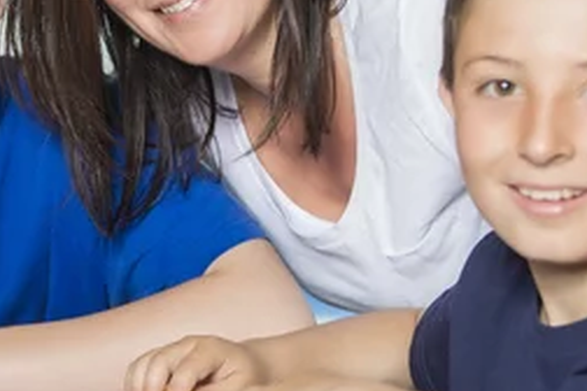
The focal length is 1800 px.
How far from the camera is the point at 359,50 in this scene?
1.70 metres

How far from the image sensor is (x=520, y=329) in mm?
1197

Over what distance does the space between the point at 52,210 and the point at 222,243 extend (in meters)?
0.20

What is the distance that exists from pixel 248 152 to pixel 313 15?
15cm

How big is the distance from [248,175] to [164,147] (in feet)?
0.30

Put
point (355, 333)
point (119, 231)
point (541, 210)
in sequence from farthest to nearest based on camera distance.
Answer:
point (119, 231), point (355, 333), point (541, 210)

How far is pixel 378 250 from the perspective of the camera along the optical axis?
5.49ft

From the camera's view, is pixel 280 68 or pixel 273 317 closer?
pixel 273 317

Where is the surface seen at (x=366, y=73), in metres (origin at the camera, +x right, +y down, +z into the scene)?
(0.07, -0.11, 1.69)

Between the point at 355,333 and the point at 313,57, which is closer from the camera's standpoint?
the point at 355,333

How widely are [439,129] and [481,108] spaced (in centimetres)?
45

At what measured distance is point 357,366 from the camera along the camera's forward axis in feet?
4.41

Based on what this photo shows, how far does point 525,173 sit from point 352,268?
60cm

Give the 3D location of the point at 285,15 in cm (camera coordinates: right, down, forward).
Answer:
(-1, -17, 170)

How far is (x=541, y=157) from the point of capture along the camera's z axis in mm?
1095

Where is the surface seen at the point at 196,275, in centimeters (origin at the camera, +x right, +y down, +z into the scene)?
(-8, 7, 155)

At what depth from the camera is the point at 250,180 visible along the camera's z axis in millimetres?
1722

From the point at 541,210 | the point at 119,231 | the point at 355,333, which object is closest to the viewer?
the point at 541,210

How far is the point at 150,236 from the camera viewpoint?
160 cm

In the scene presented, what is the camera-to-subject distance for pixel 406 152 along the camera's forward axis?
163 cm

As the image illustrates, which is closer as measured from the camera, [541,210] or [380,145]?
[541,210]

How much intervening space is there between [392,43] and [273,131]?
0.16m

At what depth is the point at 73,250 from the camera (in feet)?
5.48
